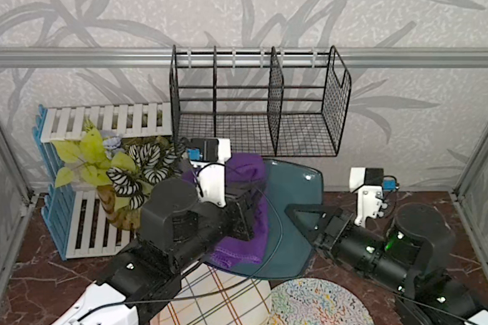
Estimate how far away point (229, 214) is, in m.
0.618
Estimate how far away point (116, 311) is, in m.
0.506
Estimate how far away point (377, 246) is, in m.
0.613
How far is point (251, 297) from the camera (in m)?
0.946
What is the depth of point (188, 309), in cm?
97.7
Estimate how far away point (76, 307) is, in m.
0.506
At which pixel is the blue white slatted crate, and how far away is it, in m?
(72, 216), 1.152 m
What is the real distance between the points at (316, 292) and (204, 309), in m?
0.255
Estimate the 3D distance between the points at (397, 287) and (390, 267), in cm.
2.7
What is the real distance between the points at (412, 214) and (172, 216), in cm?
28.5
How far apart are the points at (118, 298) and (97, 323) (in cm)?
3.6
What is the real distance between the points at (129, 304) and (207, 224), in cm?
15.5
